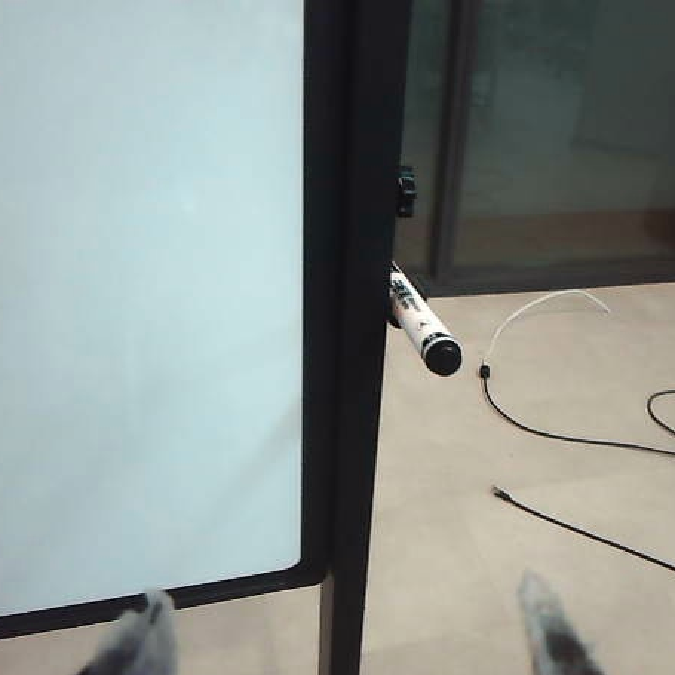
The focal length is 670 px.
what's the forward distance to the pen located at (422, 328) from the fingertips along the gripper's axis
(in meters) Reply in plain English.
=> The forward distance from the fingertips along the gripper's pointing direction to the pen located at (422, 328) is 0.170 meters.
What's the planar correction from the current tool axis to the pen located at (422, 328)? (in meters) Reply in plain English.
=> Aligning the claw with the pen located at (422, 328) in the gripper's own frame takes 0.008 meters right and 0.049 meters down.
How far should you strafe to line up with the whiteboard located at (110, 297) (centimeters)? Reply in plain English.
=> Lining my fingers up with the whiteboard located at (110, 297) takes a sideways move of 11.7 centimeters left.
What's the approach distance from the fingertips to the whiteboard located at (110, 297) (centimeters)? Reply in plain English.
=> The approach depth from the fingertips to the whiteboard located at (110, 297) is about 17.9 centimeters.
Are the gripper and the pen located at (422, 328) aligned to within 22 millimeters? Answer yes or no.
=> no
